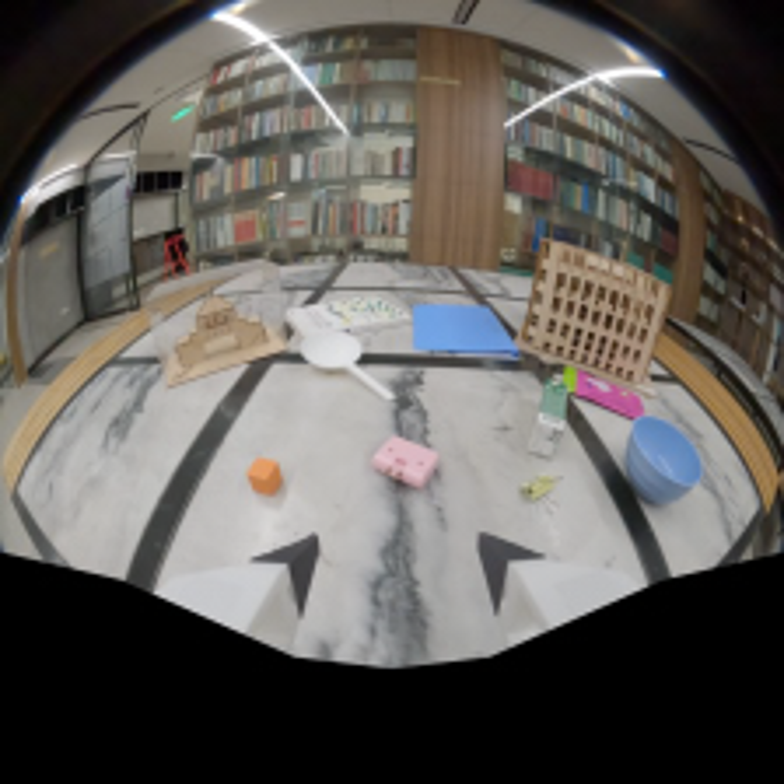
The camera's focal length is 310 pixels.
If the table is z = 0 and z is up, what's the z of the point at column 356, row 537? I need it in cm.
0.0 centimetres

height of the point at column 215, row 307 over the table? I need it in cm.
11.8 centimetres

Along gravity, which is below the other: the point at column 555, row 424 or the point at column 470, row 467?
the point at column 470, row 467

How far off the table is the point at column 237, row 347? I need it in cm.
1.7 centimetres

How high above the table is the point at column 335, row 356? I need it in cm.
1.6 centimetres

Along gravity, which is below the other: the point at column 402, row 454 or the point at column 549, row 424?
the point at column 402, row 454

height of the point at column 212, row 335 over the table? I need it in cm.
6.1 centimetres

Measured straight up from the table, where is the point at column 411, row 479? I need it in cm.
1.5 centimetres

